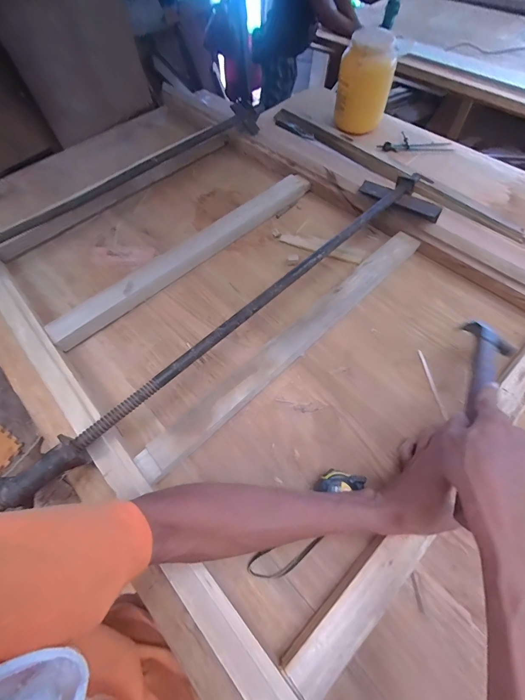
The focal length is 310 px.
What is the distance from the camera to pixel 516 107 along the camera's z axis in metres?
1.723

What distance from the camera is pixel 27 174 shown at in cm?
88.1

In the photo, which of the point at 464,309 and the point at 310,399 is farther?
the point at 464,309

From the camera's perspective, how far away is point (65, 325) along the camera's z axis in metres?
0.537

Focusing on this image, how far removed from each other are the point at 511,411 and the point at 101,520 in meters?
0.523

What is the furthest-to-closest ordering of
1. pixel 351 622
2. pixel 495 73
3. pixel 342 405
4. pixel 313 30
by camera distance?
pixel 313 30
pixel 495 73
pixel 342 405
pixel 351 622

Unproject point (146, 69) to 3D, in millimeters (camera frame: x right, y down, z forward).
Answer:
(-742, -1788, 1972)

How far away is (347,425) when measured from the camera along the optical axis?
48.1 cm

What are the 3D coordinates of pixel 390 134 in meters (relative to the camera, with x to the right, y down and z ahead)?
(0.431, -0.724, 1.039)

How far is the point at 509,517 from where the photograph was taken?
0.242m

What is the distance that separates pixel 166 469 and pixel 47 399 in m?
0.256

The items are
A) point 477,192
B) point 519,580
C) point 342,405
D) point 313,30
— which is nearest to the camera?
point 519,580

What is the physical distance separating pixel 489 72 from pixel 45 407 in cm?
253.8

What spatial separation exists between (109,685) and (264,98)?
291.6cm

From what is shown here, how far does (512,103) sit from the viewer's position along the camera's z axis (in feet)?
5.746

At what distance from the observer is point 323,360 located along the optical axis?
1.723ft

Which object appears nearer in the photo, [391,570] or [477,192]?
[391,570]

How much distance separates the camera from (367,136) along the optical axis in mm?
1022

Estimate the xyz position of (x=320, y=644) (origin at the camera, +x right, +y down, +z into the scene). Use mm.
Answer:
(61, 312, 328)

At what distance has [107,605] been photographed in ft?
0.764

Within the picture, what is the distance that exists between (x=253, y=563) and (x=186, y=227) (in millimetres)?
645

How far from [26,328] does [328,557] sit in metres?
0.612
